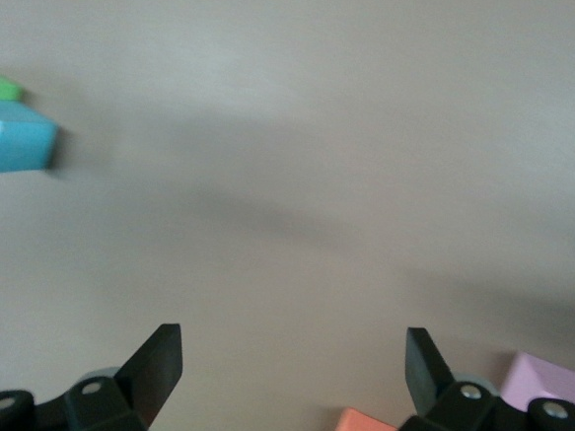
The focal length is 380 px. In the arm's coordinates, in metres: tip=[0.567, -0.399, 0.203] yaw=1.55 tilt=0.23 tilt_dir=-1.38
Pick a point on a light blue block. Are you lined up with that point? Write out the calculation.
Light blue block: at (27, 133)
Going straight down, the gripper lands at: (357, 237)
Gap right in the picture ≈ -0.348 m
Gap up in the picture ≈ 0.108 m
Picture right, in the arm's axes = (cos(yaw), sin(yaw)) = (cos(1.55), sin(1.55)) = (0.021, 1.000)
Picture up, in the arm's axes = (-sin(yaw), cos(yaw)) = (-1.000, 0.021)
Move = gap right × picture right + gap up × picture up = -0.348 × (0.021, 1.000) + 0.108 × (-1.000, 0.021) = (-0.115, -0.346) m
Target = tip + move = (0.567, -0.399) + (-0.115, -0.346) = (0.452, -0.745) m
Length of the move = √((-0.115)² + (-0.346)²) = 0.365 m
Lined up (within 0.02 m)? 0.365 ≥ 0.02, so no
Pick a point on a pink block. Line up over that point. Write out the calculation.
Pink block: at (534, 378)
Going straight down, the gripper lands at: (357, 237)
Gap right in the picture ≈ 0.153 m
Gap up in the picture ≈ -0.112 m
Picture right, in the arm's axes = (cos(yaw), sin(yaw)) = (cos(1.55), sin(1.55)) = (0.021, 1.000)
Picture up, in the arm's axes = (-sin(yaw), cos(yaw)) = (-1.000, 0.021)
Move = gap right × picture right + gap up × picture up = 0.153 × (0.021, 1.000) + (-0.112) × (-1.000, 0.021) = (0.115, 0.151) m
Target = tip + move = (0.567, -0.399) + (0.115, 0.151) = (0.682, -0.248) m
Length of the move = √(0.115² + 0.151²) = 0.190 m
Lined up before moving (within 0.02 m)? 0.190 ≥ 0.02, so no
